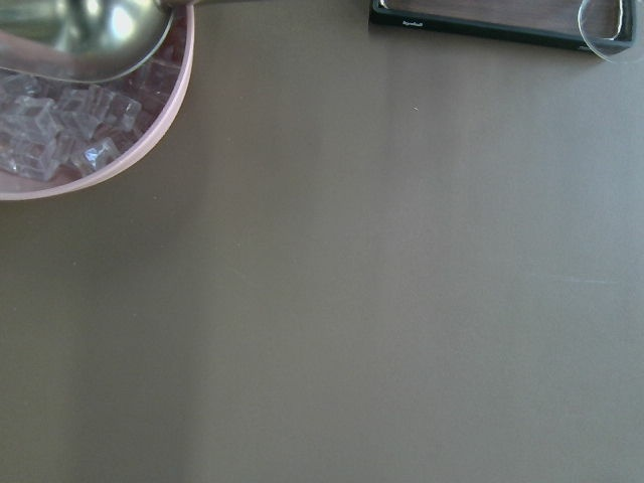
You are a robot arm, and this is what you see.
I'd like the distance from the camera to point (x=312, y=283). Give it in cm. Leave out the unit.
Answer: 36.3
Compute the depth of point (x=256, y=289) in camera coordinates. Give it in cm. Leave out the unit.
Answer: 35.9
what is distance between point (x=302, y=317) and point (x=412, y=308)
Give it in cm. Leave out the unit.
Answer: 8.7
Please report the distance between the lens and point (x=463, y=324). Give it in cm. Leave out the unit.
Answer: 37.2
